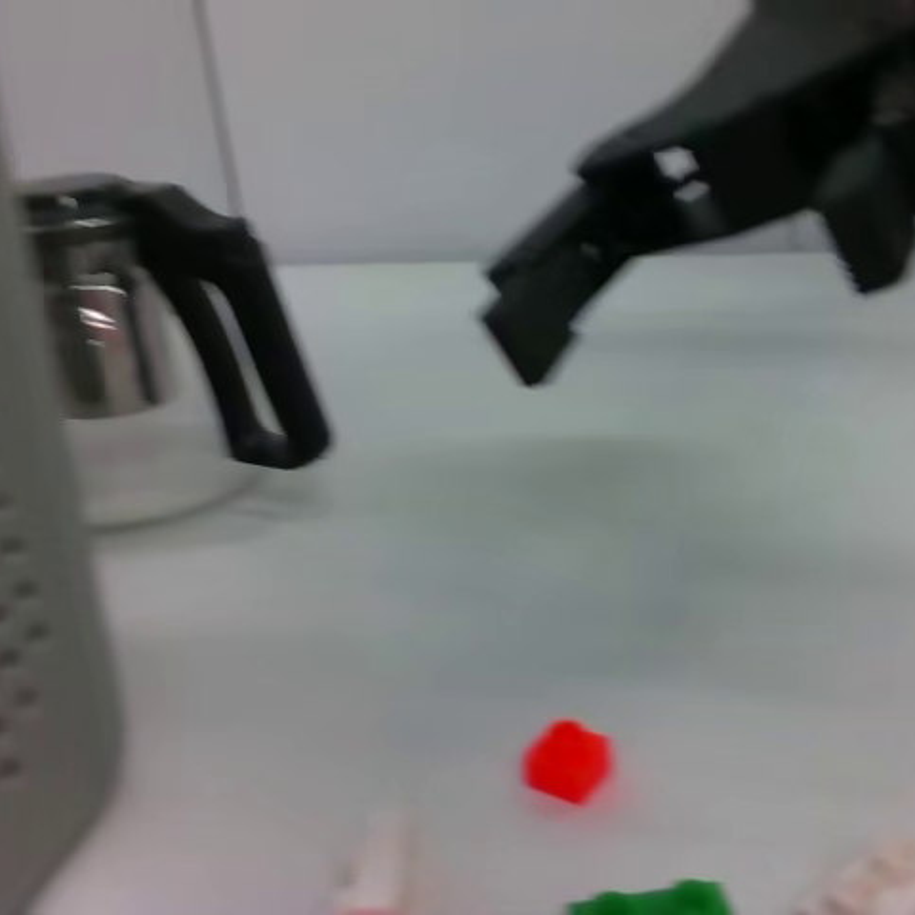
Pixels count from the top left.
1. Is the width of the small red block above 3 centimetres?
Nope.
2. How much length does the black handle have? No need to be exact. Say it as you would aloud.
Eleven centimetres.
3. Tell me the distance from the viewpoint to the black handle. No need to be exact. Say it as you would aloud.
Forty centimetres.
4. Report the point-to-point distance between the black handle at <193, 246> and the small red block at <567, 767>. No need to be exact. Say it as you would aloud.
Twenty-three centimetres.
